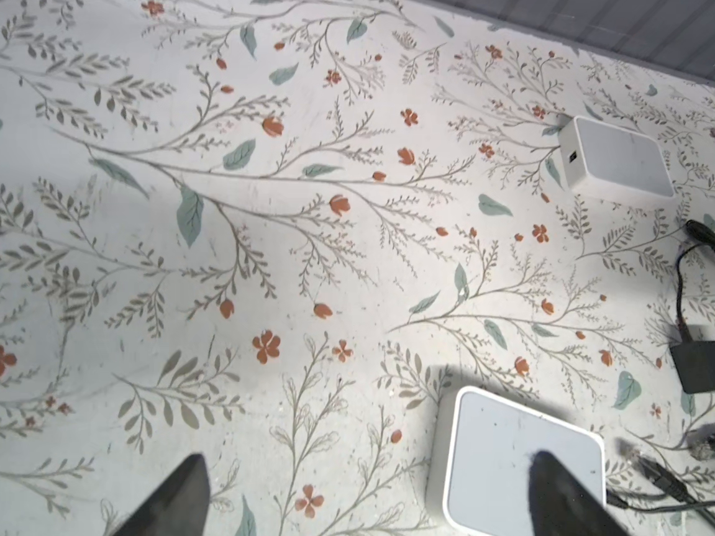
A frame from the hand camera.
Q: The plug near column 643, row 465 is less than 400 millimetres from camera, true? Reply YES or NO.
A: YES
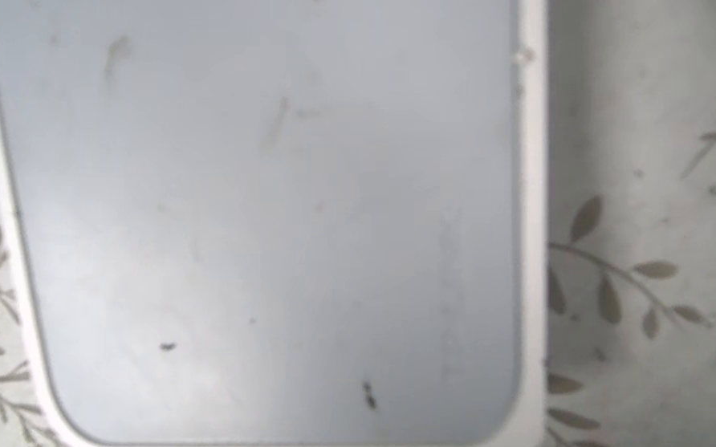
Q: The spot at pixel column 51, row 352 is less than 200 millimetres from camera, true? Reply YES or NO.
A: YES
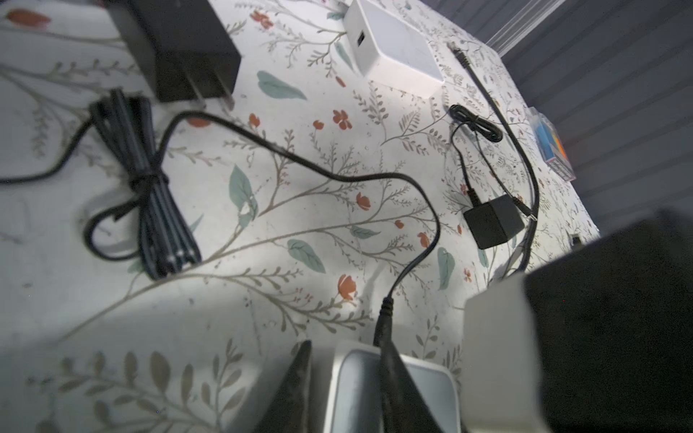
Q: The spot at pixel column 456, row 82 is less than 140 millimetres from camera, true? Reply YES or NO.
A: NO
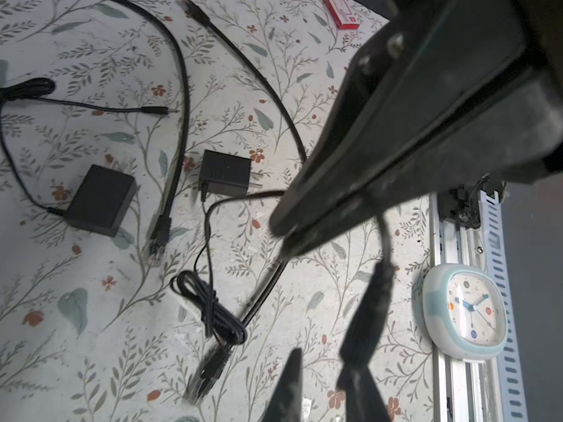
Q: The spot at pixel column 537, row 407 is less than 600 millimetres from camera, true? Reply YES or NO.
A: YES
